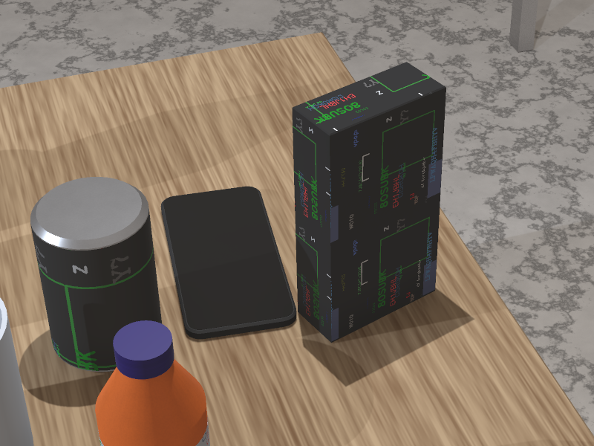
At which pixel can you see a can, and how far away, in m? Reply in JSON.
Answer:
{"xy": [94, 267], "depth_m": 0.806}

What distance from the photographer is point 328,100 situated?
809 mm

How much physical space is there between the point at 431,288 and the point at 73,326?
0.250m

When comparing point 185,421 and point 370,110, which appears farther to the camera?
point 370,110

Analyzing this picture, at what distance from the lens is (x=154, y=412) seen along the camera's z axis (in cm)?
67.0

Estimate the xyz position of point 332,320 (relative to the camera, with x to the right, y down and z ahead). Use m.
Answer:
(0.023, 0.064, 0.869)

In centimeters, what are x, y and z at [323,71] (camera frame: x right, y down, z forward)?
(2.3, -13.3, 116.1)

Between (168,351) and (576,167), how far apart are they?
167.5 centimetres

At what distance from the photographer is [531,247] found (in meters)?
2.071

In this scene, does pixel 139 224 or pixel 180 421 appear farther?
pixel 139 224

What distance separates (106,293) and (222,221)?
0.175m

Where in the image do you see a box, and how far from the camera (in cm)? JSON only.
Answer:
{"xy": [367, 198], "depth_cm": 82.8}

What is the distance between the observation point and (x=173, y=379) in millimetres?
675

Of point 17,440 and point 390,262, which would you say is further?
point 390,262

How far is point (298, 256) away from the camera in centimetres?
87.3

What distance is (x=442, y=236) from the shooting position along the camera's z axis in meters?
0.971

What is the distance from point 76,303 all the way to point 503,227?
1372 millimetres

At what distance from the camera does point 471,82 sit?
246.8 centimetres

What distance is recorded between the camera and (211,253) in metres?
0.947
